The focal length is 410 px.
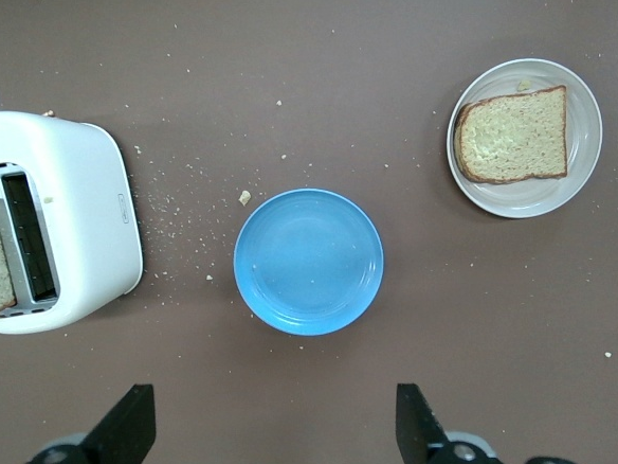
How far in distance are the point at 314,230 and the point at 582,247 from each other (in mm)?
370

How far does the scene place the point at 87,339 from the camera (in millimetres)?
577

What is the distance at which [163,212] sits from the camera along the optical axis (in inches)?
21.80

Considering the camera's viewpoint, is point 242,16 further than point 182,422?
No

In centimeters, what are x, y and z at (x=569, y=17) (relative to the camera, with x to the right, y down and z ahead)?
(33.2, -27.3, 52.6)

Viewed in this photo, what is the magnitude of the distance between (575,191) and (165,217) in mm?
542

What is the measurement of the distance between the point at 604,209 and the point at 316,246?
395 mm

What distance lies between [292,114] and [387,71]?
0.135 metres

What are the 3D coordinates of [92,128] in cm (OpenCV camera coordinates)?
(-26.7, -12.7, 50.0)

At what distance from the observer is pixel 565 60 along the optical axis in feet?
1.749

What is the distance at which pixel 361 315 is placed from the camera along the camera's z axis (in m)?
0.576

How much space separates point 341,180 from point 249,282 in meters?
0.185

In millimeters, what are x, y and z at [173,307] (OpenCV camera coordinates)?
(-192, 107, 572)

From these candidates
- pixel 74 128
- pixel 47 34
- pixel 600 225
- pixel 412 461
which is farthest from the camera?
pixel 600 225

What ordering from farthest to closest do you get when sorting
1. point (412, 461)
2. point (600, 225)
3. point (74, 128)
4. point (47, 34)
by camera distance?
point (600, 225), point (47, 34), point (74, 128), point (412, 461)

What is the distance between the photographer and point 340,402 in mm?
593

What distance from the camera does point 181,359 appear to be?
0.582m

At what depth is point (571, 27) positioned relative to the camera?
52.8cm

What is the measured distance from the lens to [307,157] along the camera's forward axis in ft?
1.793

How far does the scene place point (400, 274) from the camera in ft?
1.866

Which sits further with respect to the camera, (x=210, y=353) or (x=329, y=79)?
(x=210, y=353)

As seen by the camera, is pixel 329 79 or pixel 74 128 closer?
pixel 74 128

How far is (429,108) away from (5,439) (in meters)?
0.772
